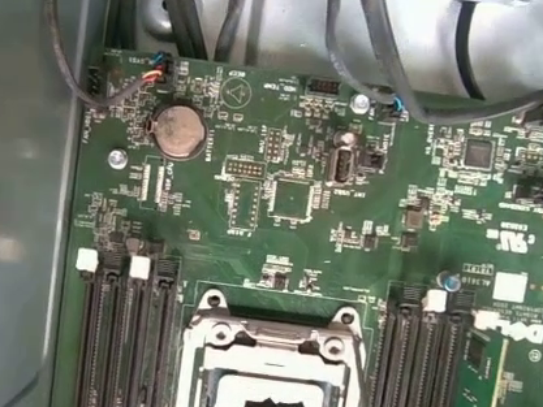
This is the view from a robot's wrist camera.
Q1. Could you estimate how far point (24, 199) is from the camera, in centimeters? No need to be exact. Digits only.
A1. 17

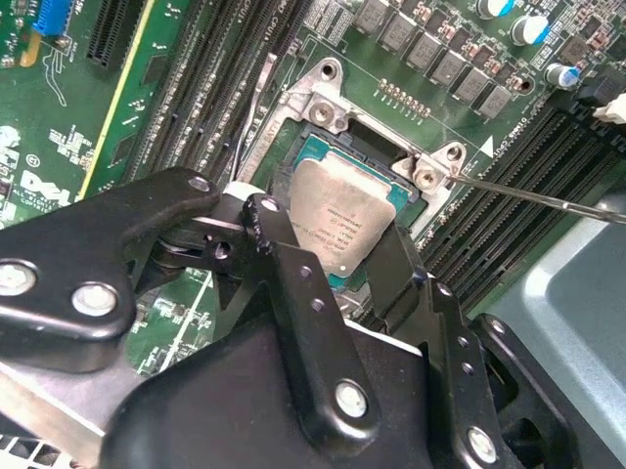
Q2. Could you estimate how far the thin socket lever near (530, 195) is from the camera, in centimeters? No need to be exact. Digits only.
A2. 11

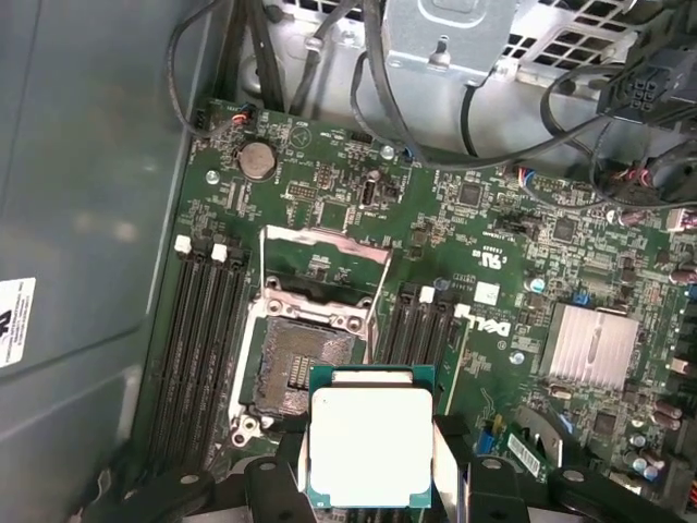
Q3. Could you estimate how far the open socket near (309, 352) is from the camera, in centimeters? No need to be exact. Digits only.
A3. 25

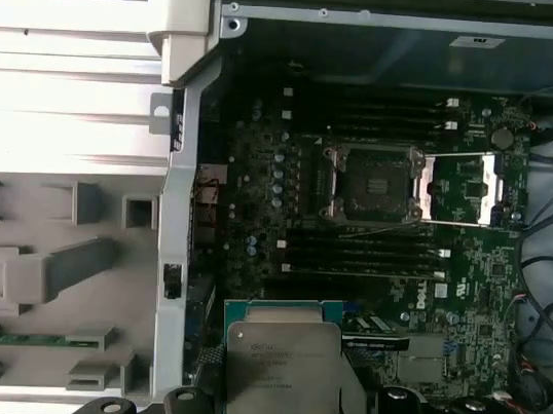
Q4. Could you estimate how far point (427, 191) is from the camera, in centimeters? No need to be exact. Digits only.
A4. 38

